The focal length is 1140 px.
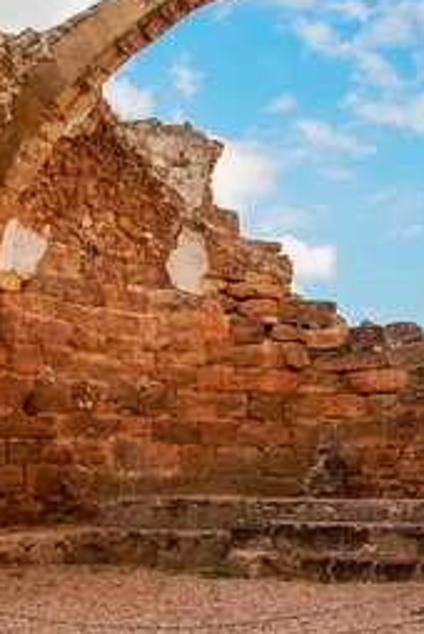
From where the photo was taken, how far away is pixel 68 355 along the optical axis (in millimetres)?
9565

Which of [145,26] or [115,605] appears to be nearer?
[115,605]

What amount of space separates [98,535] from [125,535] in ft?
0.64

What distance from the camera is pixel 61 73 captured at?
9.14 m

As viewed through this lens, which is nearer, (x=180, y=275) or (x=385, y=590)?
(x=385, y=590)

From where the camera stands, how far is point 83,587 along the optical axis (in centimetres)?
689

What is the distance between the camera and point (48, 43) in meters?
9.23

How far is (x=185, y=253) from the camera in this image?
34.5 ft

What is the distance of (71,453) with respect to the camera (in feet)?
31.0

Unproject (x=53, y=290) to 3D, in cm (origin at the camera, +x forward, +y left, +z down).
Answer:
(955, 133, -22)

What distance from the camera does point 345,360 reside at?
34.1ft

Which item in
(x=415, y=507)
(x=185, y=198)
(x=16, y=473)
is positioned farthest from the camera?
(x=185, y=198)

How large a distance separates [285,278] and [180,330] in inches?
46.3

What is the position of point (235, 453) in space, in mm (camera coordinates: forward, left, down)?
(10254, -214, 1217)

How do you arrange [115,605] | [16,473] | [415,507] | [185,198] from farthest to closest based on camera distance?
1. [185,198]
2. [16,473]
3. [415,507]
4. [115,605]

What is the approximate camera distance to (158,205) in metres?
10.5

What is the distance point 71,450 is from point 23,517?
74 cm

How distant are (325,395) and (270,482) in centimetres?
94

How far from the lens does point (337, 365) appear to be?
10398mm

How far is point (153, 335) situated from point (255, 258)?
1265 mm

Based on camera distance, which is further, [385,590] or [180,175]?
[180,175]

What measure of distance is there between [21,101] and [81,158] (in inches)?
40.2

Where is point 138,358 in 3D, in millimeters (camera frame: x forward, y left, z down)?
(10148, 653, 363)
